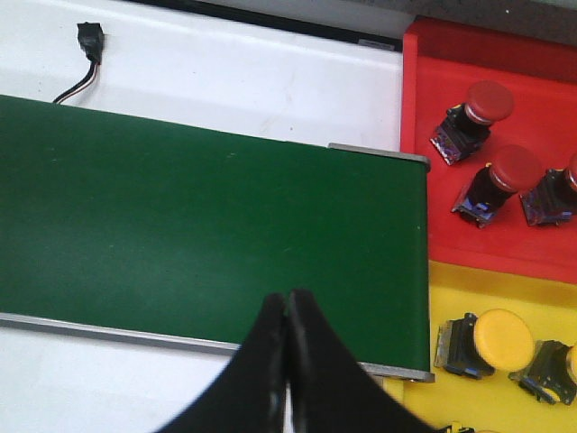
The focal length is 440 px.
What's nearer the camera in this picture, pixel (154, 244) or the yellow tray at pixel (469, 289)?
pixel (154, 244)
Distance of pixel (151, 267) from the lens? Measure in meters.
approx. 0.283 m
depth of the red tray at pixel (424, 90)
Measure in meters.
approx. 0.450 m
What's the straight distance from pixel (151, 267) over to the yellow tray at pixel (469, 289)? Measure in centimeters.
approx. 25.0 cm
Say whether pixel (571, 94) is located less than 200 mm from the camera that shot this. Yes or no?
no
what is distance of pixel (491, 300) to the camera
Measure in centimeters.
approx. 36.6 cm
